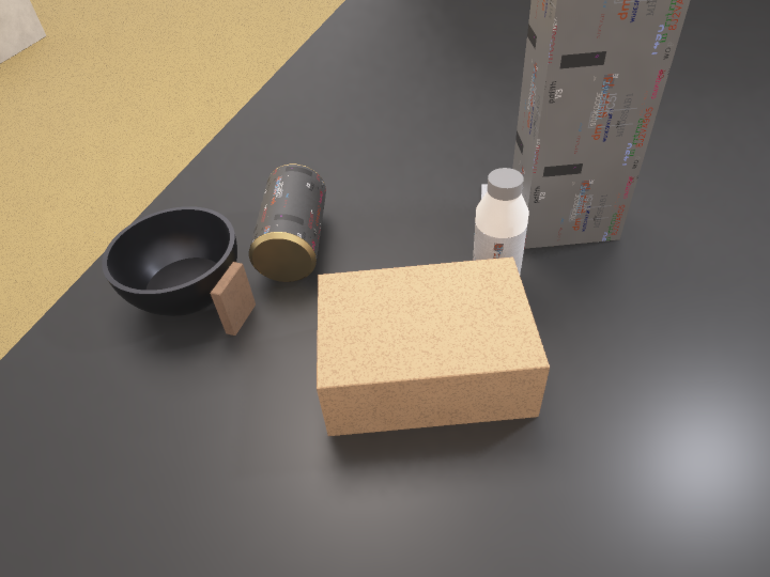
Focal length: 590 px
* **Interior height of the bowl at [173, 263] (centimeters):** 5.0 cm
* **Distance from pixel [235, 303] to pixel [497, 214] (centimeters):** 25.1 cm
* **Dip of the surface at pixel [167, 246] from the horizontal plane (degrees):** 62°
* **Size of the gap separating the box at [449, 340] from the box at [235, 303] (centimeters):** 8.0 cm
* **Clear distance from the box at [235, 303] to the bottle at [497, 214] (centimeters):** 21.7 cm
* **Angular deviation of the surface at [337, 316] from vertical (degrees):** 90°
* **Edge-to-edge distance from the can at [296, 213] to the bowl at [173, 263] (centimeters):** 1.1 cm
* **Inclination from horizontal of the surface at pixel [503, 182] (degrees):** 1°
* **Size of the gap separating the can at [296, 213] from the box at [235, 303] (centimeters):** 2.6 cm
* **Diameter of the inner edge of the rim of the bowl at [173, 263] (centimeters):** 11.6 cm
